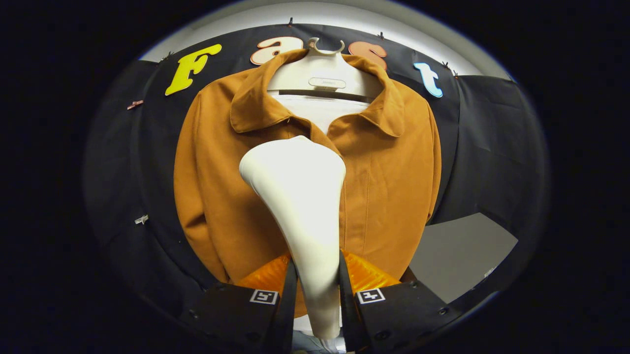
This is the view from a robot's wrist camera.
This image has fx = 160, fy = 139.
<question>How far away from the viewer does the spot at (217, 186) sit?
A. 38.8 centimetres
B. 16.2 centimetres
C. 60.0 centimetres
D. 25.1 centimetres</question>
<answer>B.</answer>
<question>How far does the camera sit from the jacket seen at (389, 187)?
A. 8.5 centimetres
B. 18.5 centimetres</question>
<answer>B.</answer>
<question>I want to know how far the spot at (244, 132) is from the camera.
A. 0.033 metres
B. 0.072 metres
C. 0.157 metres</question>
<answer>C.</answer>
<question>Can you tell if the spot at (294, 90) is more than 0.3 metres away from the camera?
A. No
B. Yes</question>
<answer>A.</answer>
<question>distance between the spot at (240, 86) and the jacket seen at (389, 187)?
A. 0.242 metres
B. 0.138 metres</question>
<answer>A.</answer>
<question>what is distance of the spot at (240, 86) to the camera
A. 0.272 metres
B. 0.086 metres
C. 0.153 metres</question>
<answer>C.</answer>
